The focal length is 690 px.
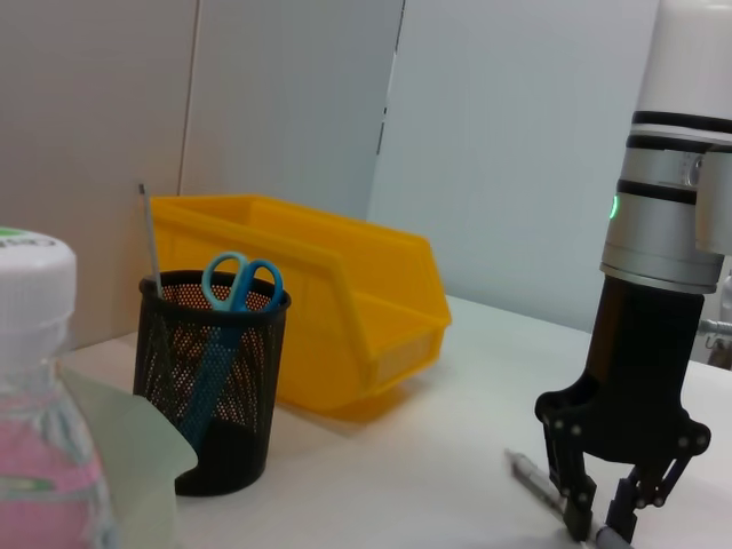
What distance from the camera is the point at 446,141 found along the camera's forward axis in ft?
2.988

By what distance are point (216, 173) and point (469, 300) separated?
0.423 metres

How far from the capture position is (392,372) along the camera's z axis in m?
0.497

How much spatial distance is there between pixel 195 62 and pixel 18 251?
0.493 metres

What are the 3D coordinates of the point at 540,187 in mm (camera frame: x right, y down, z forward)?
(227, -113, 873)

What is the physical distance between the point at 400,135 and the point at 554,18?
0.764ft

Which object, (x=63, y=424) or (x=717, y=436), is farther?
(x=717, y=436)

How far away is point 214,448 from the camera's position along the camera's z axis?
0.372 m

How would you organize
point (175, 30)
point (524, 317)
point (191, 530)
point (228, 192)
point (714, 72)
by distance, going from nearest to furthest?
point (714, 72) → point (191, 530) → point (175, 30) → point (228, 192) → point (524, 317)

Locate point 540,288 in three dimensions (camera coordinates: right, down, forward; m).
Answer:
(0.233, 0.015, 0.893)

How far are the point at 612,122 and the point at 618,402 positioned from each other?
57.1 cm

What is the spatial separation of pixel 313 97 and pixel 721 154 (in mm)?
530

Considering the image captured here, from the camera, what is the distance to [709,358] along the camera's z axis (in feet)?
7.677

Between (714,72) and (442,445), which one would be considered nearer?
(714,72)

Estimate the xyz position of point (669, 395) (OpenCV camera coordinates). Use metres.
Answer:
(0.149, 0.057, 0.337)

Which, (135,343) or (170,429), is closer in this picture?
(170,429)

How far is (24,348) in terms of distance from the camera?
126 millimetres

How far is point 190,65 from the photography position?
57.6 centimetres

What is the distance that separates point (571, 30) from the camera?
829 mm

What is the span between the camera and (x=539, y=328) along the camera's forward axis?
826mm

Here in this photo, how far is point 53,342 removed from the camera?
5.17 inches

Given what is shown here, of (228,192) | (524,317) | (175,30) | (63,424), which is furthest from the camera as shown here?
(524,317)

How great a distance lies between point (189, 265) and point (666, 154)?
13.41 inches
